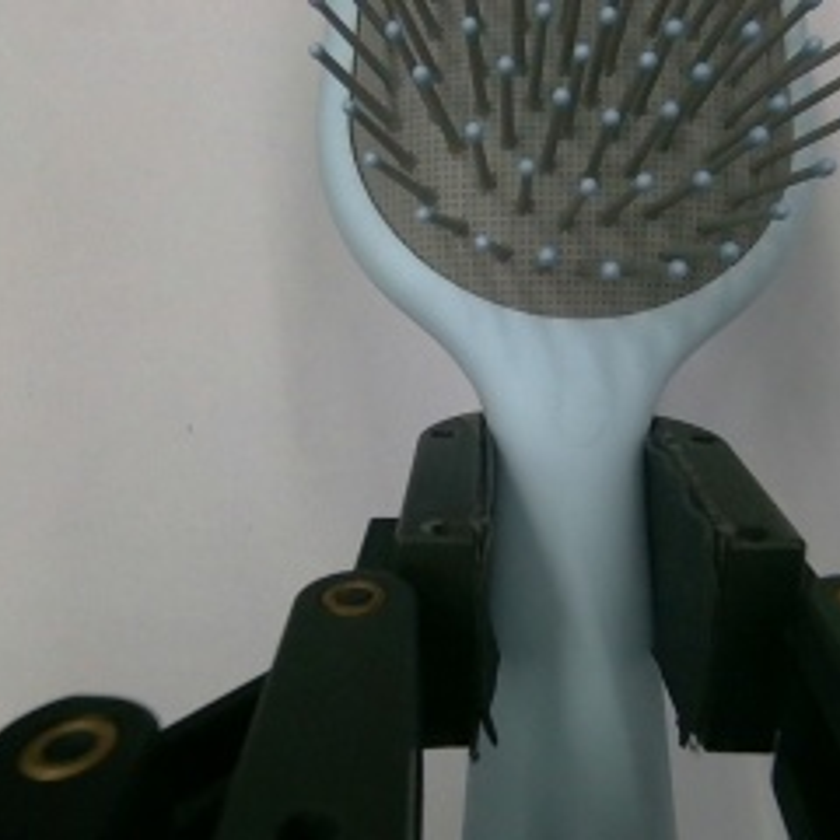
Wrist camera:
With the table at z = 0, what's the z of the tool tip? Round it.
Approximately 4 cm.
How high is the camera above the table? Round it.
Approximately 15 cm.
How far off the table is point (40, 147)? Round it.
Approximately 0 cm.
